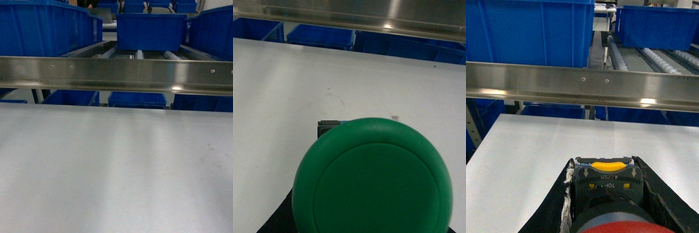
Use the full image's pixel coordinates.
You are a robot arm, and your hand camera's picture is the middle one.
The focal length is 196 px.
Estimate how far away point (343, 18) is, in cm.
46.0
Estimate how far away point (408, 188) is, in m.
0.065
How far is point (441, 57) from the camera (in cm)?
79.9
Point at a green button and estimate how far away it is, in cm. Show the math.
Pixel: (371, 178)
Opposite edges: (295, 175), (449, 175)
Size in the image = 449 - 295 = 154 px
Actual size ≈ 5.5 cm
Depth = focal length · actual size / size in the image = 196 · 5.5 / 154 = 7.0 cm
